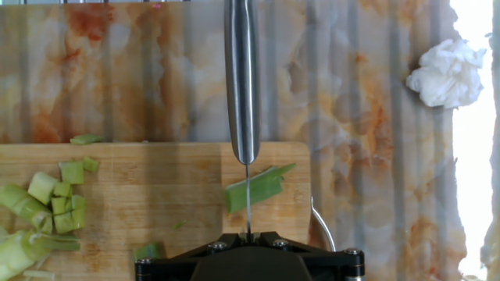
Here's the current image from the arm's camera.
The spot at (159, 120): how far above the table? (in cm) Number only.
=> 0.0
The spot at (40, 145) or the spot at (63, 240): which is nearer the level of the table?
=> spot at (40, 145)
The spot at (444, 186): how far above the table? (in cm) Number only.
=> 0.0
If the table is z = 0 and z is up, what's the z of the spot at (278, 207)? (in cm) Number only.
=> 1.5
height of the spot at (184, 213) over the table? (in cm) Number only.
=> 1.6
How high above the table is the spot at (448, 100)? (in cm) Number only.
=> 1.6
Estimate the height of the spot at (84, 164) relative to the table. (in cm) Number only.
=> 1.8
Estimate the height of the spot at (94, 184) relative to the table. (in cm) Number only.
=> 1.7
